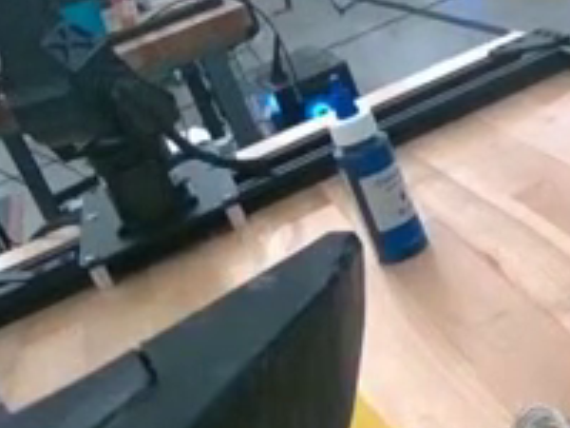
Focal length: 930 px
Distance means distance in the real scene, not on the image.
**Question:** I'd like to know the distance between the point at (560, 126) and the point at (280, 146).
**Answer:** About 253mm.

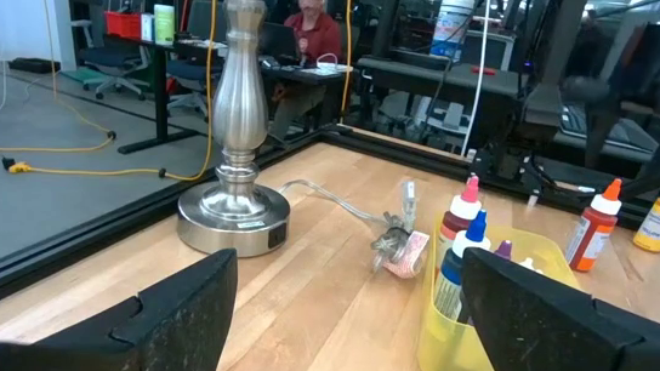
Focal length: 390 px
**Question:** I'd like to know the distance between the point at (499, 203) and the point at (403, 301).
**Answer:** About 373mm.

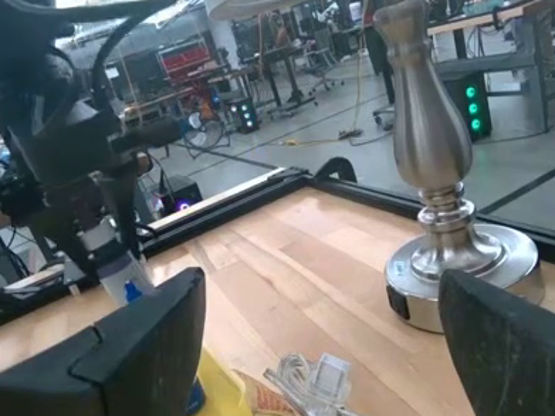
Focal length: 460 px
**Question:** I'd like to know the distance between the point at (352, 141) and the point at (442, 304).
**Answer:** About 3606mm.

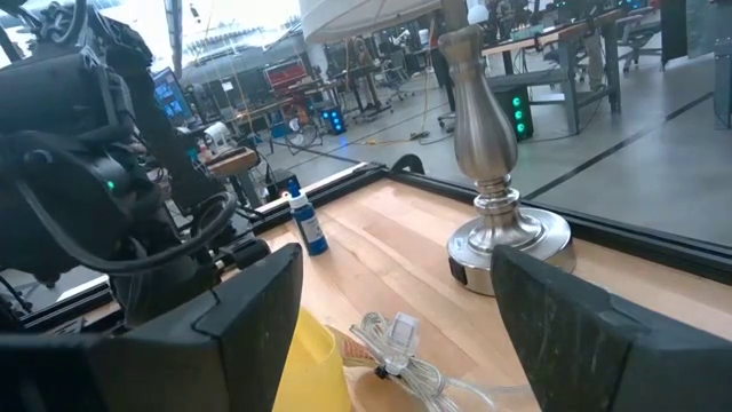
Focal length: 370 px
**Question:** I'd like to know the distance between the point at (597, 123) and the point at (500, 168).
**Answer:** About 3203mm.

